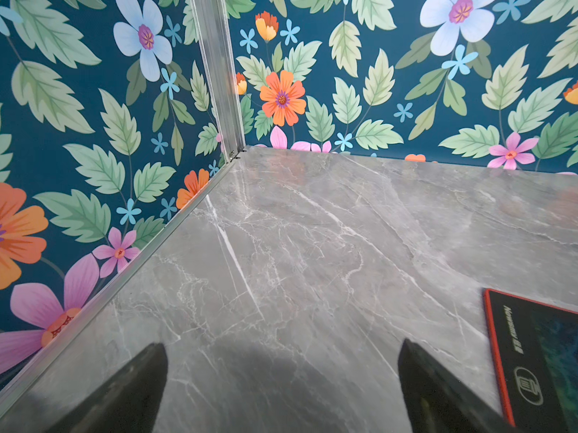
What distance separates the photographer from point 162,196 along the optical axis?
1.164ft

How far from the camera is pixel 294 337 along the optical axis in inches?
7.60

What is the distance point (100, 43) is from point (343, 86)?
0.316 meters

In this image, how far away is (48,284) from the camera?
9.42 inches

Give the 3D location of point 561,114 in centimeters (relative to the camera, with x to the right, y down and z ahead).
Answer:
(36.8, -12.9, 32.6)

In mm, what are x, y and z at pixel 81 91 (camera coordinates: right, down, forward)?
(-209, -119, 245)

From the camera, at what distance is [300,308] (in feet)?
0.693

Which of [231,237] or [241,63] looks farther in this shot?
[241,63]

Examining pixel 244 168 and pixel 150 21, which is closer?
pixel 150 21

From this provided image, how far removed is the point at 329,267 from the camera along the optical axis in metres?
0.242

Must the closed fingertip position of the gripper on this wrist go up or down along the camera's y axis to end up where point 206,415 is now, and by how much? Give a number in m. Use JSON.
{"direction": "down", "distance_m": 0.072}

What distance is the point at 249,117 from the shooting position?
46.7 cm

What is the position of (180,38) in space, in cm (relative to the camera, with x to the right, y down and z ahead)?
(-15.6, -24.0, 34.9)

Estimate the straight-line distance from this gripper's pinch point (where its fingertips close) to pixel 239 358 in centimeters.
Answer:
10.9

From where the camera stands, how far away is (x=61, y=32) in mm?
223

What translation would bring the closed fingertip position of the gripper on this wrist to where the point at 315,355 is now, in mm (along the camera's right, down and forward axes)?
(19, 47, 86)

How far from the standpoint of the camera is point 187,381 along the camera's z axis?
17.5 cm

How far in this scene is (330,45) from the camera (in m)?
0.364

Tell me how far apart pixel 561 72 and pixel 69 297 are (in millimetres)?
633

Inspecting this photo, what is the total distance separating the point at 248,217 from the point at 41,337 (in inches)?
9.14

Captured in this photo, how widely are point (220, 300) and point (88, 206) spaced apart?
182mm

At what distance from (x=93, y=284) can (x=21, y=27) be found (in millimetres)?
233

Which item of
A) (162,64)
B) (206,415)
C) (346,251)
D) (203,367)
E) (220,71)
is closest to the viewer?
(206,415)

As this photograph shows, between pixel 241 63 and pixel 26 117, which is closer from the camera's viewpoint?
pixel 26 117

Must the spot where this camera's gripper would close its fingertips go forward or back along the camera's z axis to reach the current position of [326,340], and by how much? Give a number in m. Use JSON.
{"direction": "forward", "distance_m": 0.094}

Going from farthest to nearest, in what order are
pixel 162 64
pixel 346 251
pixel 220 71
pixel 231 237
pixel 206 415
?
pixel 220 71 > pixel 162 64 > pixel 231 237 > pixel 346 251 > pixel 206 415

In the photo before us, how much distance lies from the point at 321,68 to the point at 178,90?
0.725ft
